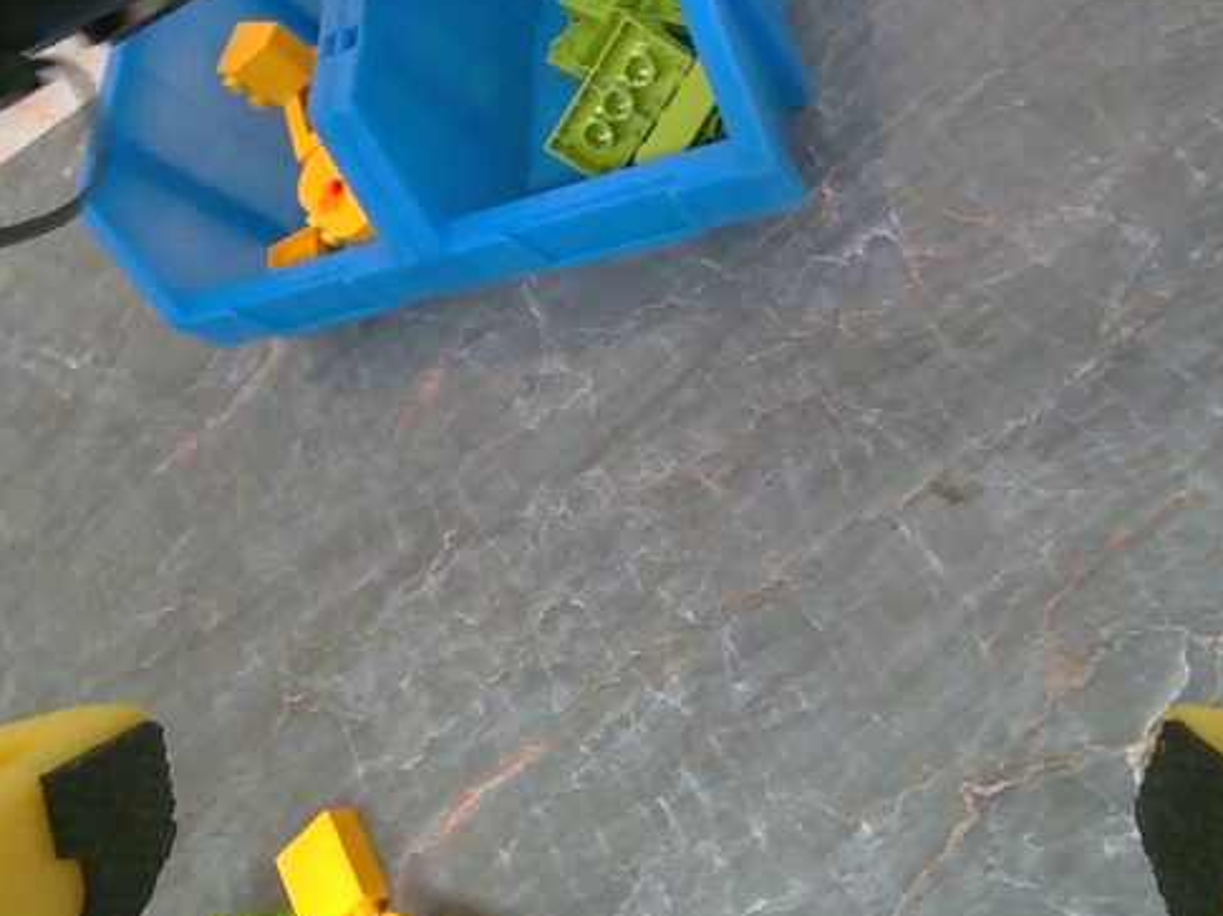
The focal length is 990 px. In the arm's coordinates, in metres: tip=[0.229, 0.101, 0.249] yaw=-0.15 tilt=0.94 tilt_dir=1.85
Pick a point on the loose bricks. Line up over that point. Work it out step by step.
Loose bricks: pixel (341, 876)
Spot straight below the gripper: (1054, 755)
Gap right in the image ≈ -0.258 m
Gap up in the image ≈ -0.041 m
Image right, in the arm's axes = (cos(yaw), sin(yaw)) = (cos(-0.15), sin(-0.15)) = (0.989, -0.149)
Image up, in the arm's axes = (-sin(yaw), cos(yaw)) = (0.149, 0.989)
Move = gap right × image right + gap up × image up = -0.258 × (0.989, -0.149) + (-0.041) × (0.149, 0.989) = (-0.261, -0.002) m
New position = tip + move = (0.229, 0.101) + (-0.261, -0.002) = (-0.032, 0.099) m
Length of the move = √((-0.261)² + (-0.002)²) = 0.261 m
Lined up before moving (within 0.02 m)? 0.261 ≥ 0.02, so no
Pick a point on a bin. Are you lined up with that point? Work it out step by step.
Bin: pixel (593, 225)
Spot straight below the gripper: (1054, 755)
Gap right in the image ≈ -0.131 m
Gap up in the image ≈ 0.190 m
Image right, in the arm's axes = (cos(yaw), sin(yaw)) = (cos(-0.15), sin(-0.15)) = (0.989, -0.149)
Image up, in the arm's axes = (-sin(yaw), cos(yaw)) = (0.149, 0.989)
Move = gap right × image right + gap up × image up = -0.131 × (0.989, -0.149) + 0.190 × (0.149, 0.989) = (-0.101, 0.207) m
New position = tip + move = (0.229, 0.101) + (-0.101, 0.207) = (0.128, 0.308) m
Length of the move = √((-0.101)² + 0.207²) = 0.230 m
Lined up (within 0.02 m)? 0.230 ≥ 0.02, so no
